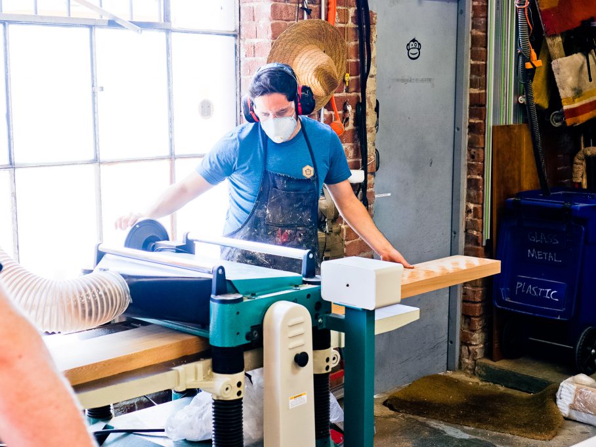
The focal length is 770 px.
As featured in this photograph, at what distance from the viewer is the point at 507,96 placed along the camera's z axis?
4.27 m

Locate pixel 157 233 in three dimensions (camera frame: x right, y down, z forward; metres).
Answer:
(-0.40, 0.03, 2.22)

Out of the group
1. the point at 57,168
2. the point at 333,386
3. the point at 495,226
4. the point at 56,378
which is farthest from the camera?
the point at 495,226

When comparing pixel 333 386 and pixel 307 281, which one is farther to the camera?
pixel 333 386

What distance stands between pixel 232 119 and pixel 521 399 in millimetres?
2093

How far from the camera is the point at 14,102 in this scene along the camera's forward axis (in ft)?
8.72

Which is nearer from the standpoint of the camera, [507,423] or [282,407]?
[282,407]

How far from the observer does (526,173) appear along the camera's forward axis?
14.5 ft

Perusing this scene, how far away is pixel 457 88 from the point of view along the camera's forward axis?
165 inches

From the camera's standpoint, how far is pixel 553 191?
439 centimetres

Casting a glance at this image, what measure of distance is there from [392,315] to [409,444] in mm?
1647

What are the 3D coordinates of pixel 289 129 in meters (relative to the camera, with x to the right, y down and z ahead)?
(-0.03, -0.34, 2.75)

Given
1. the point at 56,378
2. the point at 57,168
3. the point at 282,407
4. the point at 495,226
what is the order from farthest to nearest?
the point at 495,226 → the point at 57,168 → the point at 282,407 → the point at 56,378

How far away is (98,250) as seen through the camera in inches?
80.6

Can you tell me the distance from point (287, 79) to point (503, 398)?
224 centimetres

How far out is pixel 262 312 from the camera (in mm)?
1724

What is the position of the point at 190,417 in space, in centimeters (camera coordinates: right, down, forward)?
(-26, 48, 188)

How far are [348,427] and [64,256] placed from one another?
1.43 meters

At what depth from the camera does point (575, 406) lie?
3694 mm

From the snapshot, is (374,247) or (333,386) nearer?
(374,247)

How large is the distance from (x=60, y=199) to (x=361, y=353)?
150cm

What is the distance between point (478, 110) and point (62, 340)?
9.93 feet

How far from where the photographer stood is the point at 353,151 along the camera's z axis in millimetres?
3583
